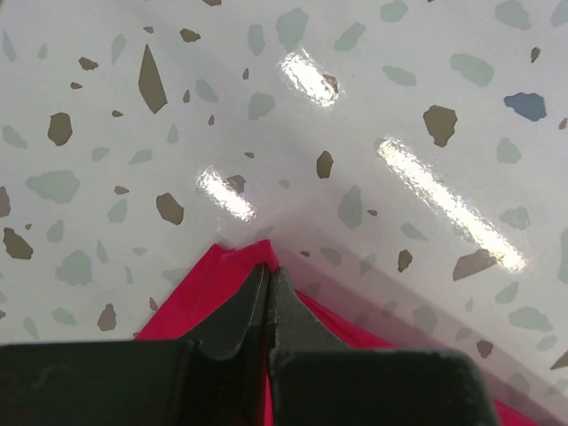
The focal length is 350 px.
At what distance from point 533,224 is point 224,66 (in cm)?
17.3

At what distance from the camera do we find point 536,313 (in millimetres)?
179

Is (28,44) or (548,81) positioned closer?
(548,81)

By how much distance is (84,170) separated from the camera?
0.641ft

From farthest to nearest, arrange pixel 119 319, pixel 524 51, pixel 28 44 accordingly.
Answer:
pixel 119 319 → pixel 28 44 → pixel 524 51

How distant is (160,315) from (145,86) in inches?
5.14

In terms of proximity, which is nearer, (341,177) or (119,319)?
(341,177)

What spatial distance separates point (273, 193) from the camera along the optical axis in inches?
7.24

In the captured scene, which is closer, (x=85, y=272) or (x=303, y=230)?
(x=303, y=230)

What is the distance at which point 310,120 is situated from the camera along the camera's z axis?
0.173 meters

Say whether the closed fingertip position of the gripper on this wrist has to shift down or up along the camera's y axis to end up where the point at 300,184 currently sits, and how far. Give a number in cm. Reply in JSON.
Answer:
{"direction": "up", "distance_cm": 4.1}

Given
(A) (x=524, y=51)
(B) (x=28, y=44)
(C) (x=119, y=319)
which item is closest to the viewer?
(A) (x=524, y=51)

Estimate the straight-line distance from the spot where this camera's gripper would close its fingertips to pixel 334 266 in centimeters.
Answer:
5.2

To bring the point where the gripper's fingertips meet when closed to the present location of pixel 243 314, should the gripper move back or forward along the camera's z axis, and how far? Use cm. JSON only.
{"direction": "back", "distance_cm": 5.7}

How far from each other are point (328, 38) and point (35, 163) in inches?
7.04

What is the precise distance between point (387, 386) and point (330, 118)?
15.4 cm

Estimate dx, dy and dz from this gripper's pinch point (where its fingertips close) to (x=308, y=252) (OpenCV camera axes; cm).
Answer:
(1.8, -0.5, 4.0)

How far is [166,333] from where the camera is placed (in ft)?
0.686

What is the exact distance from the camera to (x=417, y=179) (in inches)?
6.78

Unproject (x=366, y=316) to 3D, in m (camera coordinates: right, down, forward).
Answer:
(0.042, 0.056, 0.192)

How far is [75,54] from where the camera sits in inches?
7.13

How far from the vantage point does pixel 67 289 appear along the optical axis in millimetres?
216

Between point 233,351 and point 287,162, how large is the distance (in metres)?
0.127

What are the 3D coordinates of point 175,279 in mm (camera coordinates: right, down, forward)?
(-68, 37, 203)

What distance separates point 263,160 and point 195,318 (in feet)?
0.332

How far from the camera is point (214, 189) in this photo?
188 mm

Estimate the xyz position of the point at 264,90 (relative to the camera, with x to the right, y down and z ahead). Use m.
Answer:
(-0.013, -0.062, 0.173)
